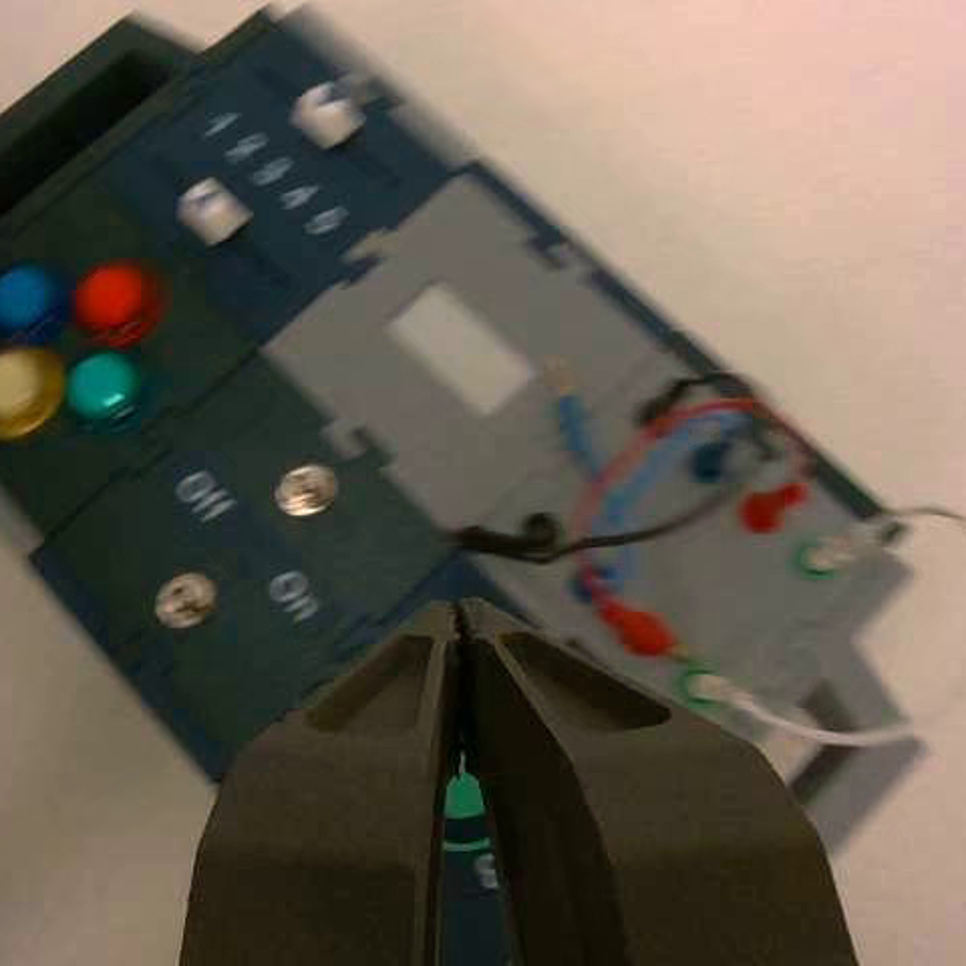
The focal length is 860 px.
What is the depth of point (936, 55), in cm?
40.6
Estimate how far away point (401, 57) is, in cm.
42.4
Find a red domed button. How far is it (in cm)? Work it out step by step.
Position in the image: (115, 302)
Edge pixels: (88, 333), (150, 272)
Size in the image = √((150 - 88)² + (333 - 272)²) = 87 px
True size ≈ 3.0 cm
Depth = focal length × true size / size in the image = 860 × 3.0 / 87 = 29.7 cm
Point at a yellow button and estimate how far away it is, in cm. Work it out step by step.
Position in the image: (21, 377)
Edge pixels: (16, 349), (16, 437)
Size in the image = 437 - 349 = 88 px
True size ≈ 3.0 cm
Depth = focal length × true size / size in the image = 860 × 3.0 / 88 = 29.3 cm
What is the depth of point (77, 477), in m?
0.290
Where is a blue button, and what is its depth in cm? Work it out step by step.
Position in the image: (27, 292)
Edge pixels: (24, 266), (24, 341)
Size in the image = 341 - 266 = 75 px
True size ≈ 2.6 cm
Depth = focal length × true size / size in the image = 860 × 2.6 / 75 = 29.8 cm
